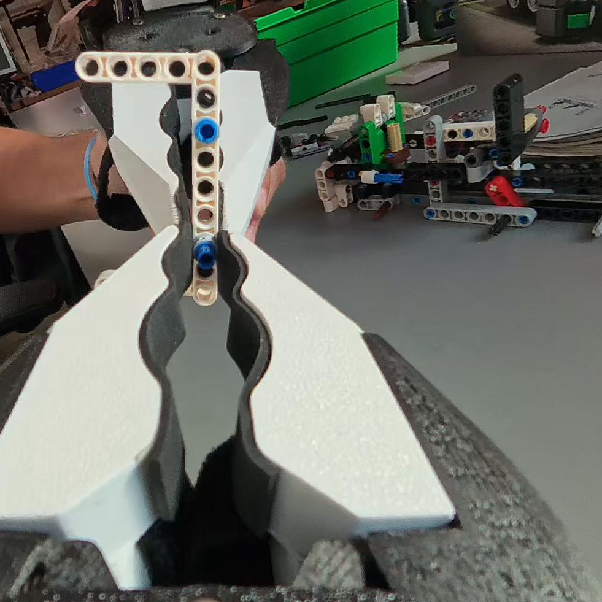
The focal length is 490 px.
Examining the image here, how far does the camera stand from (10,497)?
6.1 centimetres

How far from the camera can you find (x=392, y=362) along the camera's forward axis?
0.093 metres

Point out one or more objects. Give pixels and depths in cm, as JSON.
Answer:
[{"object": "half-built chassis", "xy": [517, 173], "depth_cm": 28.1}, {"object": "grey table", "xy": [517, 339], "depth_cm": 20.8}, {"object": "white L-shaped beam", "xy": [203, 173], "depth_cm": 13.1}]

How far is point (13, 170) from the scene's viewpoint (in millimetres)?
360

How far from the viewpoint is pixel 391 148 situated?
31.9 centimetres

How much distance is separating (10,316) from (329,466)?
0.456 m

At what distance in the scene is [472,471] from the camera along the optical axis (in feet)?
0.247

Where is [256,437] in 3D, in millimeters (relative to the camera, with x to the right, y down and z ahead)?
(-7, 21, 75)

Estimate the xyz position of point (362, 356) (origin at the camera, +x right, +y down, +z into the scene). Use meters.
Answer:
(0.010, 0.010, 0.093)

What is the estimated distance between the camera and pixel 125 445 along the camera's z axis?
0.070 metres

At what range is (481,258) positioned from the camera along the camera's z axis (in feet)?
0.855

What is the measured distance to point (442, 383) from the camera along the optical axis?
0.196 meters
